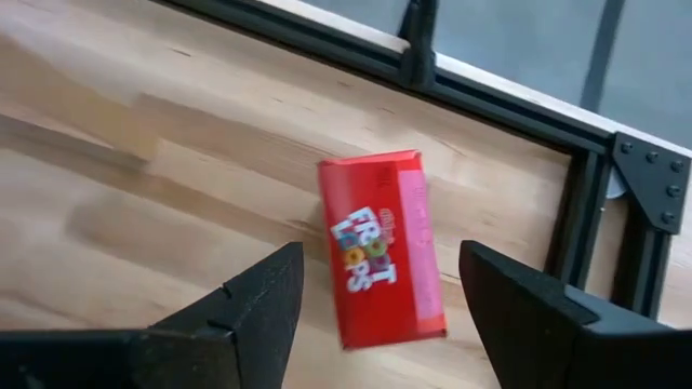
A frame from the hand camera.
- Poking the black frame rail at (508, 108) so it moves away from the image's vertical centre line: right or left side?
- left
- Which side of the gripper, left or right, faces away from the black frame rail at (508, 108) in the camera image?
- left
